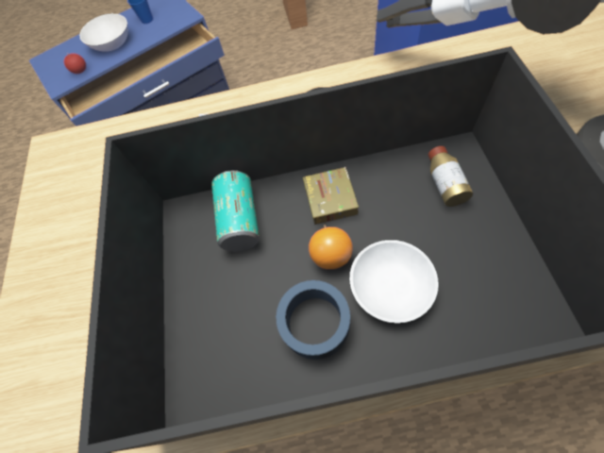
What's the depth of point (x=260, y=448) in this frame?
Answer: 120.0 cm
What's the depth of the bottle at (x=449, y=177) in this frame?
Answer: 57.4 cm
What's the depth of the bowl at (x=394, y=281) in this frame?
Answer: 54.6 cm
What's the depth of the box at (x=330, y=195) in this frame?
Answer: 60.1 cm
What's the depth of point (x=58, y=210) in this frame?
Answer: 68.7 cm
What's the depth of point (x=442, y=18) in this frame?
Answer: 62.0 cm
